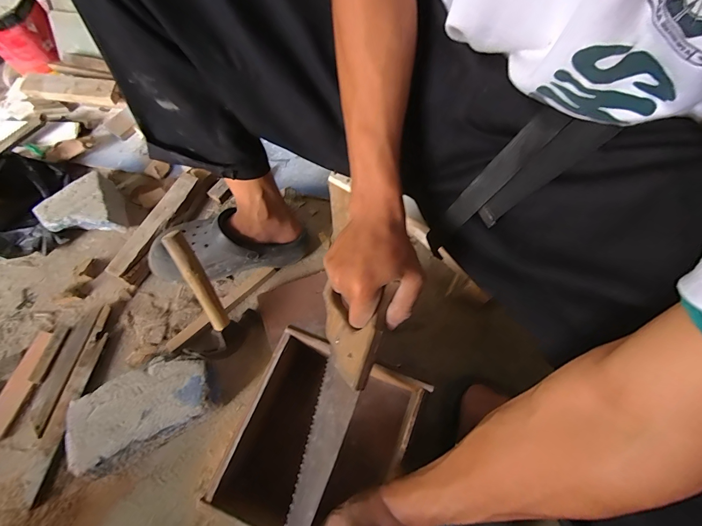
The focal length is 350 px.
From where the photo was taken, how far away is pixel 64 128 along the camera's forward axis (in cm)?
77.7

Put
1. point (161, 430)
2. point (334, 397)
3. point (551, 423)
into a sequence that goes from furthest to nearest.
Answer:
point (161, 430), point (334, 397), point (551, 423)

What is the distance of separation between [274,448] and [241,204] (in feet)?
1.177

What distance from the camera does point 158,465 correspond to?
54.5cm

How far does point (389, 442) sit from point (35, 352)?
23.90 inches

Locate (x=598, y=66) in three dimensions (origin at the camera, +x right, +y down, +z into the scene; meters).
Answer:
(0.143, -0.114, 0.202)

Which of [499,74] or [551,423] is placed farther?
[499,74]

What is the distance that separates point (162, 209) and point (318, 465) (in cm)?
55.6

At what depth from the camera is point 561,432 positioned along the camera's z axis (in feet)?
0.701

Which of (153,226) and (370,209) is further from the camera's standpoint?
(153,226)

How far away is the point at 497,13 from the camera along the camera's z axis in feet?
0.775

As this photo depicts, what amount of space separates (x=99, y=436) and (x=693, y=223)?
69.2 cm

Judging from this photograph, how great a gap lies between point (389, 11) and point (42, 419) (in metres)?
0.738

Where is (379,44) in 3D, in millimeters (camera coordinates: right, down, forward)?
(24, -191, 305)

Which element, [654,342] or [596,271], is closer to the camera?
[654,342]

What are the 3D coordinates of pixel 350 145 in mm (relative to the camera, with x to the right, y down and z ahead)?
(0, -116, 346)

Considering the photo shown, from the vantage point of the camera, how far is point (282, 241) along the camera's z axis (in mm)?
620

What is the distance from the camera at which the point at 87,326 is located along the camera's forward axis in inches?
24.23

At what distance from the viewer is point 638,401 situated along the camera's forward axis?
17.7 cm

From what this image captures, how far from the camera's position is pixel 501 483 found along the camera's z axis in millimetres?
241

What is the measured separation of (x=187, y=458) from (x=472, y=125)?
0.613m

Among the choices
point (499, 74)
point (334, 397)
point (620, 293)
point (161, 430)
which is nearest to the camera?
point (620, 293)

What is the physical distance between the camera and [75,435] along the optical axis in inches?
19.62
